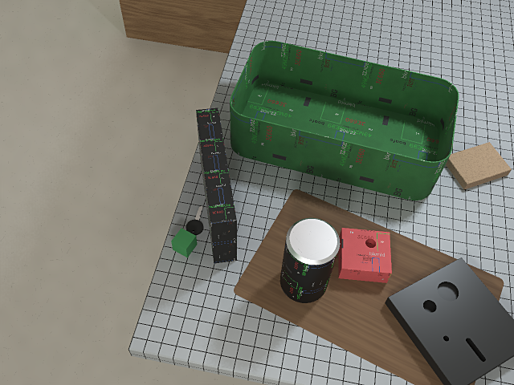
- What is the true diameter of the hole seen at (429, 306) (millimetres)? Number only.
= 18
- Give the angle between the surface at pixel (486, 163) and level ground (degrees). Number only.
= 0
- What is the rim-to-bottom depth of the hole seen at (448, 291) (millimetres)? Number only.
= 7
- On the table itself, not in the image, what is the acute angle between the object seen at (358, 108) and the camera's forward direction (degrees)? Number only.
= 76
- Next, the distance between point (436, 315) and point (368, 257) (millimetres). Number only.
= 115
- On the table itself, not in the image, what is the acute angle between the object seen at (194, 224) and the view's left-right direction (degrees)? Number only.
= 85
